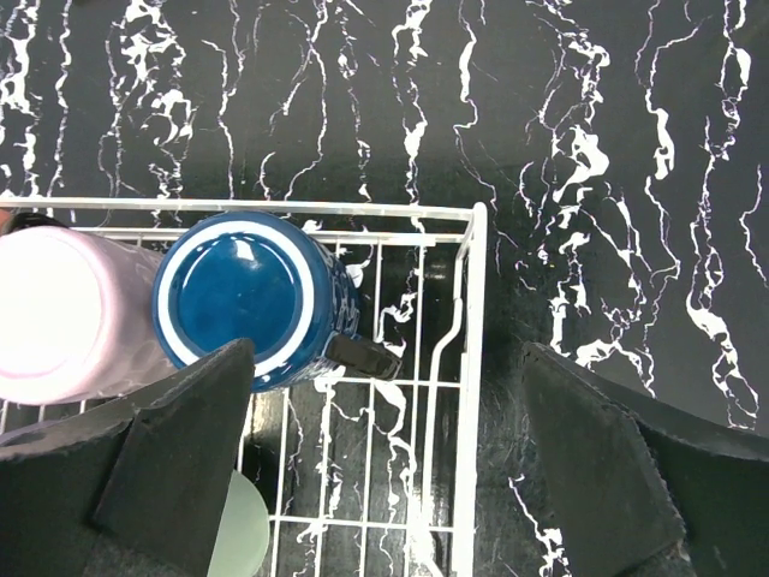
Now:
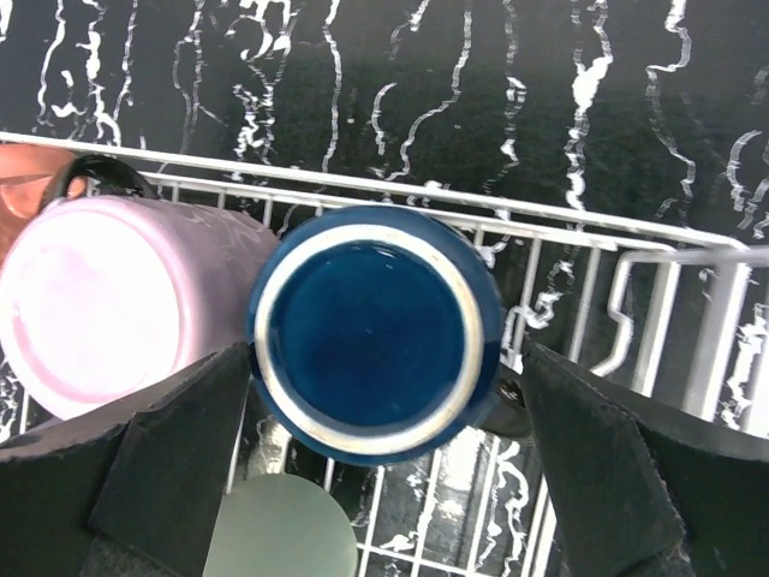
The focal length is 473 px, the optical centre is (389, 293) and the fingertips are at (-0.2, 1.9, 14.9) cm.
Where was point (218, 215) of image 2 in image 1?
[135, 248]
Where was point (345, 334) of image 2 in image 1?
[224, 299]
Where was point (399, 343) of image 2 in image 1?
[262, 300]
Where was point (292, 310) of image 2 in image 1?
[185, 289]
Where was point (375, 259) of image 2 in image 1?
[241, 244]
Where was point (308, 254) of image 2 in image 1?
[193, 245]
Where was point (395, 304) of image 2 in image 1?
[256, 273]
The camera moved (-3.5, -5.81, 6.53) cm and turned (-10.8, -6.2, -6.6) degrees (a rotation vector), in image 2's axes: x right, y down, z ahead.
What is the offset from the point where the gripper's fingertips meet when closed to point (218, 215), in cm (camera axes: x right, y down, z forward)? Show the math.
Match in image 1: (135, 248)
Lens distortion: small
Corrected for the turn = (135, 248) rotated by (10.8, 6.2, 6.6) degrees = (200, 134)
Shift in y = 134 - 215 = -81 px
Pixels from centre = 134 - 293 = -159 px
Depth = (focal length * move down - pixels from centre * move ahead) / shift = (473 * (-5.81) - (-159) * 6.53) / (-81) = (-2748.13 - (-1038.27)) / (-81) = -1709.86 / (-81) = 21.1 cm
Right of the camera = (x - centre x) * depth / focal length = (218 - 389) * 21.1 / 473 = -7.6 cm
Down from the camera = (y - centre y) * depth / focal length = (215 - 293) * 21.1 / 473 = -3.5 cm
From the fingertips = (right, down, depth) - fingertips = (-7.6, -3.5, 21.1) - (-0.2, 1.9, 14.9) = (-7.4, -5.4, 6.2) cm
Between the fingers? no
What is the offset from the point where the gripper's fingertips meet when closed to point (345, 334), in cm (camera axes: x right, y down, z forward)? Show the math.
Match in image 1: (224, 299)
Lens distortion: small
Corrected for the turn = (224, 299) rotated by (10.8, 6.2, 6.6) degrees = (283, 194)
Shift in y = 194 - 334 = -140 px
Pixels from centre = 194 - 293 = -99 px
Depth = (focal length * move down - pixels from centre * move ahead) / shift = (473 * (-5.81) - (-99) * 6.53) / (-140) = (-2748.13 - (-646.47)) / (-140) = -2101.66 / (-140) = 15.0 cm
Right of the camera = (x - centre x) * depth / focal length = (345 - 389) * 15.0 / 473 = -1.4 cm
Down from the camera = (y - centre y) * depth / focal length = (334 - 293) * 15.0 / 473 = 1.3 cm
From the fingertips = (right, down, depth) - fingertips = (-1.4, 1.3, 15.0) - (-0.2, 1.9, 14.9) = (-1.2, -0.6, 0.1) cm
Between the fingers? maybe
